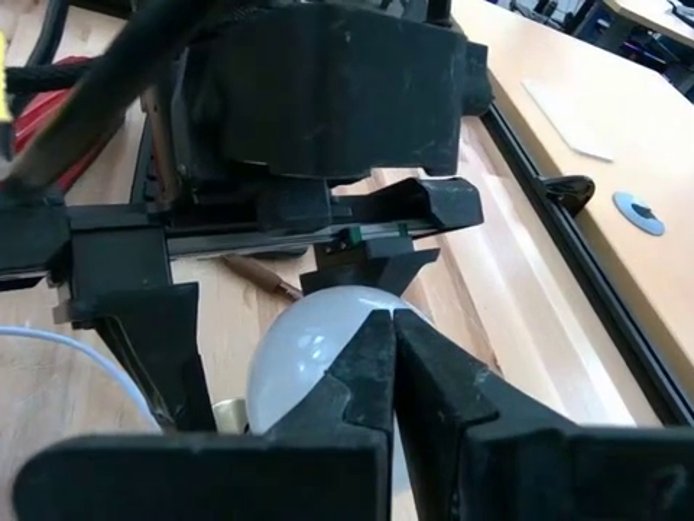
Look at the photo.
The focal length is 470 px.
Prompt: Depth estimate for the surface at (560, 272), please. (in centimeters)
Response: 40.8 cm

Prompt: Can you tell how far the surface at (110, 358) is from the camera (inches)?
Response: 8.9 in

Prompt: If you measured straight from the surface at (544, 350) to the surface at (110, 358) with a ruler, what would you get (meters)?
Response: 0.283 m

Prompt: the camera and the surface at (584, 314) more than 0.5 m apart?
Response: no

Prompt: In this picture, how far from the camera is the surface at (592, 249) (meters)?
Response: 0.446 m

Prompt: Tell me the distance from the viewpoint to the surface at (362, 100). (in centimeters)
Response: 9.6 cm

